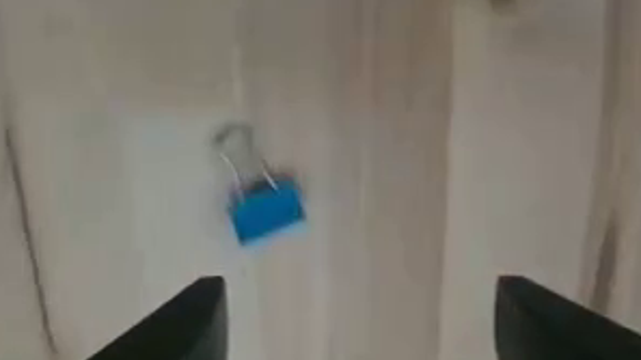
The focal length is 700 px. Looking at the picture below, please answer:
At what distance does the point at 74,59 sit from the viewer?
145 mm

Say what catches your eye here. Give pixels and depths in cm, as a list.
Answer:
- small blue binder clip (262, 208): 15.6 cm

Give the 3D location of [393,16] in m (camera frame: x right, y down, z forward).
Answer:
(0.015, -0.034, 0.145)

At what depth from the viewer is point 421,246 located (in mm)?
167

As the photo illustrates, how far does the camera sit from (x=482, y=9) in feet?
0.478

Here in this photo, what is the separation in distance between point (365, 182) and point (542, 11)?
0.052 metres

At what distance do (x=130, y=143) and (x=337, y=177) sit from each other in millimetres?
46

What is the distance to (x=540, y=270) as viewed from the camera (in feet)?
0.564

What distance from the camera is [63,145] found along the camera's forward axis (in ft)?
0.500

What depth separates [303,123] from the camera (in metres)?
0.153

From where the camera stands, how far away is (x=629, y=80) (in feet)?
0.505

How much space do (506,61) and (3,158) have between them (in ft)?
0.364

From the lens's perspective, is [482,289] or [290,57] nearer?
[290,57]

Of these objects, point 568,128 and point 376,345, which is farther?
point 376,345

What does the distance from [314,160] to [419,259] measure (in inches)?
1.43

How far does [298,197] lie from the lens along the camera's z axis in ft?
0.523

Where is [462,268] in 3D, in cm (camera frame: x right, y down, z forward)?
(3.4, 2.1, 17.1)

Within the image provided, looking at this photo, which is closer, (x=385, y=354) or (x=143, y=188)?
(x=143, y=188)
